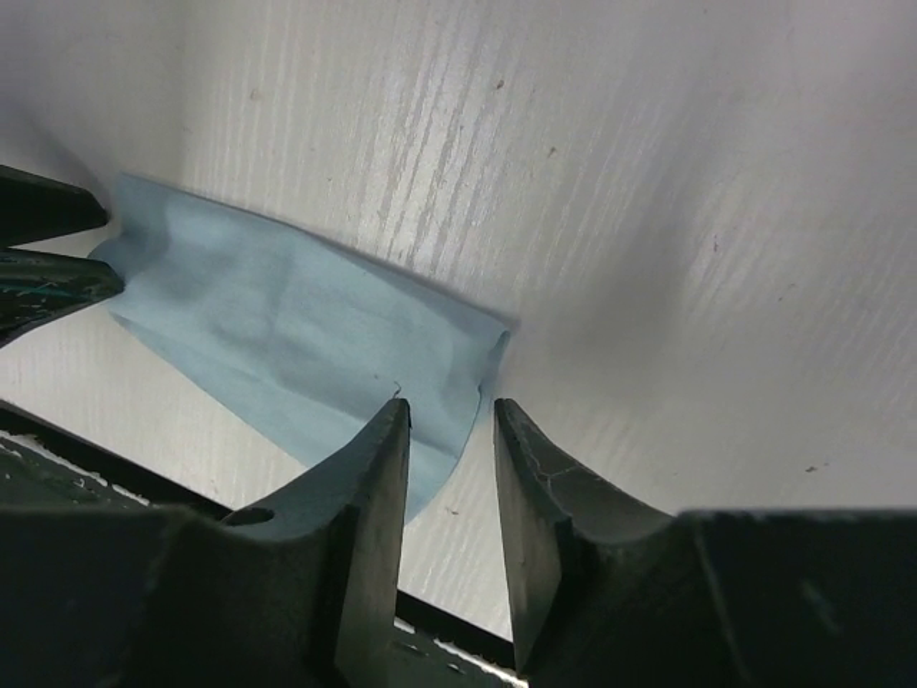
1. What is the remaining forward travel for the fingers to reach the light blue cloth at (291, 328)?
3.6 centimeters
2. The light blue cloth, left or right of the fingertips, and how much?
left by 5.2 centimeters
